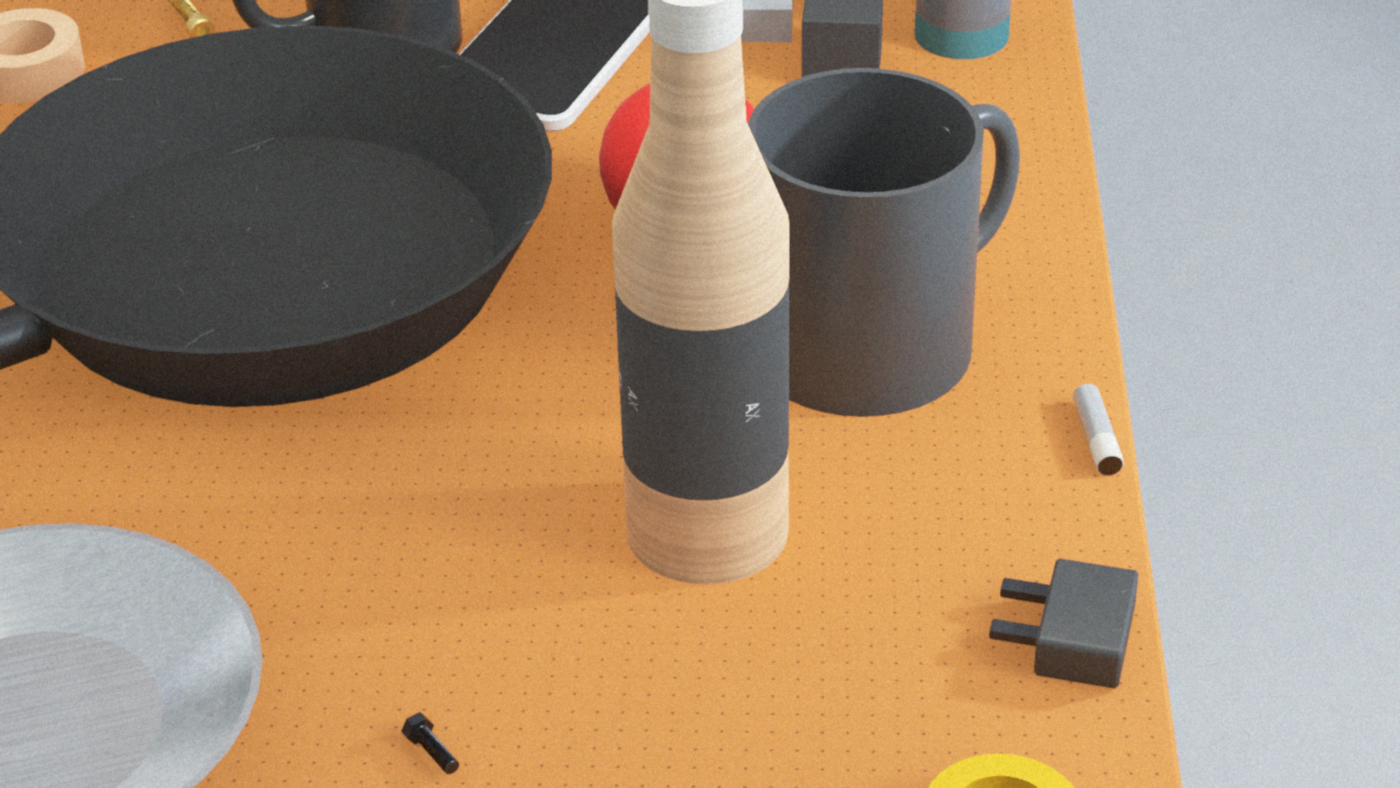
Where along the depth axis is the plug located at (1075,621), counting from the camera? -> approx. 939 mm
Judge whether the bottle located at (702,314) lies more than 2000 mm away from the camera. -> no
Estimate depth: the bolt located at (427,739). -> approx. 916 mm
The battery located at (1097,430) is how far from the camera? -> approx. 1033 mm
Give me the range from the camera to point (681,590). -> approx. 982 mm
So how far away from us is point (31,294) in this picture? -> approx. 1103 mm
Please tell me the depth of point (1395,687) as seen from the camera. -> approx. 1991 mm
